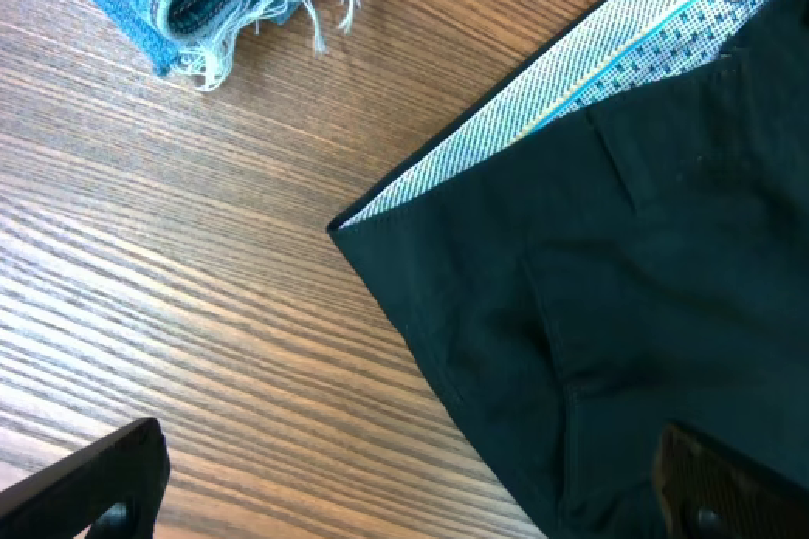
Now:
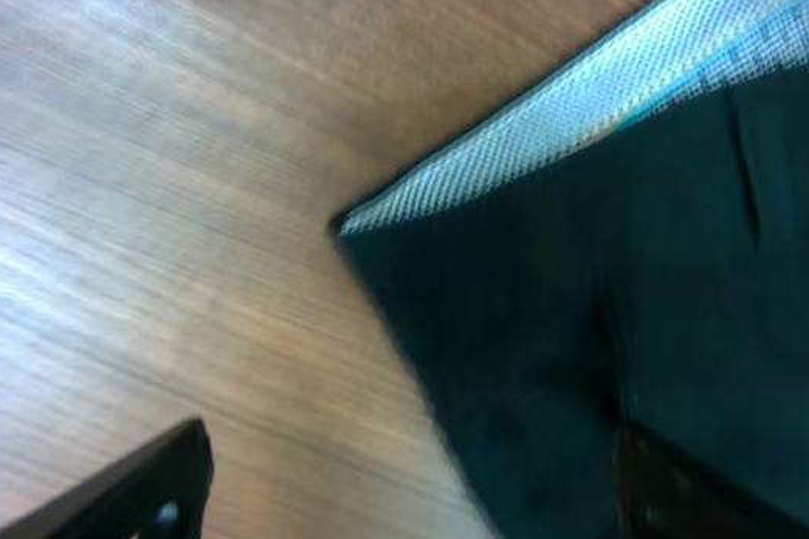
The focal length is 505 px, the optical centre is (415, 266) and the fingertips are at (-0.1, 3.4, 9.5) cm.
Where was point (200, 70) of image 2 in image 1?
[241, 145]
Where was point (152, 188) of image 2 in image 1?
[217, 223]
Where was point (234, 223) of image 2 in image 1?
[271, 240]
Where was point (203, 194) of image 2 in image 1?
[249, 223]
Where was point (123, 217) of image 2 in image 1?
[200, 244]
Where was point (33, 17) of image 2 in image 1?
[140, 126]
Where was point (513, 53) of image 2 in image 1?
[443, 105]
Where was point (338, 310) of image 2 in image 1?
[346, 293]
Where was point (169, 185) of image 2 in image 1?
[227, 219]
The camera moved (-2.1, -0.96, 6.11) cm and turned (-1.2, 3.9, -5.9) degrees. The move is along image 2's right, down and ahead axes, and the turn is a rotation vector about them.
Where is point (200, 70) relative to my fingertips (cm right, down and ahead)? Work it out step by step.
In image 1: (241, 145)
Lens distortion: small
Without the rotation = (241, 145) rotated by (1.2, -3.9, 5.9) degrees = (215, 111)
Shift in y = 111 - 70 = 41 px
Pixels from centre = 111 - 266 = -155 px
Depth = (focal length * move down - pixels from centre * move ahead) / shift = (505 * (-0.96) - (-155) * 6.11) / 41 = (-484.8 - (-947.05)) / 41 = 462.25 / 41 = 11.3 cm
Right of the camera = (x - centre x) * depth / focal length = (200 - 415) * 11.3 / 505 = -4.8 cm
Down from the camera = (y - centre y) * depth / focal length = (70 - 266) * 11.3 / 505 = -4.4 cm
From the fingertips = (right, down, depth) - fingertips = (-4.8, -4.4, 11.3) - (-0.1, 3.4, 9.5) = (-4.7, -7.8, 1.8) cm
If I closed now, would that point be between the fingertips? no
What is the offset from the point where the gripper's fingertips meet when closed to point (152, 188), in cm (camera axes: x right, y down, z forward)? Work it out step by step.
In image 1: (217, 223)
Lens distortion: small
Without the rotation = (217, 223) rotated by (1.2, -3.9, 5.9) degrees = (182, 188)
Shift in x = 182 - 152 = 30 px
Pixels from centre = 182 - 415 = -233 px
Depth = (focal length * move right - pixels from centre * move ahead) / shift = (505 * (-2.1) - (-233) * 6.11) / 30 = (-1060.5 - (-1423.63)) / 30 = 363.13 / 30 = 12.1 cm
Right of the camera = (x - centre x) * depth / focal length = (152 - 415) * 12.1 / 505 = -6.3 cm
Down from the camera = (y - centre y) * depth / focal length = (188 - 266) * 12.1 / 505 = -1.9 cm
From the fingertips = (right, down, depth) - fingertips = (-6.3, -1.9, 12.1) - (-0.1, 3.4, 9.5) = (-6.2, -5.3, 2.6) cm
If I closed now, would that point be between the fingertips? no
